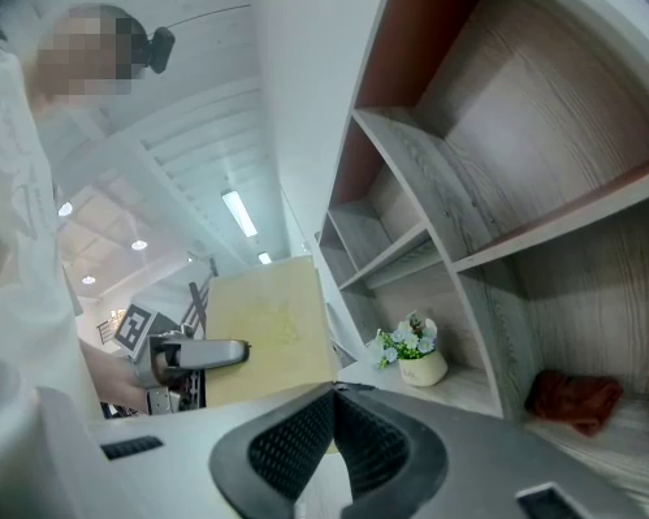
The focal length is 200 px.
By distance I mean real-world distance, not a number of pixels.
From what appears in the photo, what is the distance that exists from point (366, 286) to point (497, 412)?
2.212 ft

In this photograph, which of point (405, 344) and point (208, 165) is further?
point (208, 165)

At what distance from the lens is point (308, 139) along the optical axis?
2.912 ft

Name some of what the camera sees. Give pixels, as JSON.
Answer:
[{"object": "red cloth", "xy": [572, 397]}]

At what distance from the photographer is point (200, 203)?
2447 millimetres

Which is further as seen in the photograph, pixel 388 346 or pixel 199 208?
pixel 199 208

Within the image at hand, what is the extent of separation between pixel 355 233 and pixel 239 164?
2.260m

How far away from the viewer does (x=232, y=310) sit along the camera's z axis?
230mm

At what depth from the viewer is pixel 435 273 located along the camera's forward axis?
425 millimetres

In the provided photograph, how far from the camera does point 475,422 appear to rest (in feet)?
0.146

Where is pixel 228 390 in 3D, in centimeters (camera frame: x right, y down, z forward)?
(-11.1, 14.5, 18.0)

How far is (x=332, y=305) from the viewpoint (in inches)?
78.71

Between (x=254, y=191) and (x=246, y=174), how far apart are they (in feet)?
1.128

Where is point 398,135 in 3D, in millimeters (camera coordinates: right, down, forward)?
(106, -185, 259)

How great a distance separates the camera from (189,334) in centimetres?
23.7

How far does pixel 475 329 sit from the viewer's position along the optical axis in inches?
7.80

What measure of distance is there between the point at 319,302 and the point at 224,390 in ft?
0.501

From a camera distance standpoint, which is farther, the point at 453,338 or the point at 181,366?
the point at 453,338
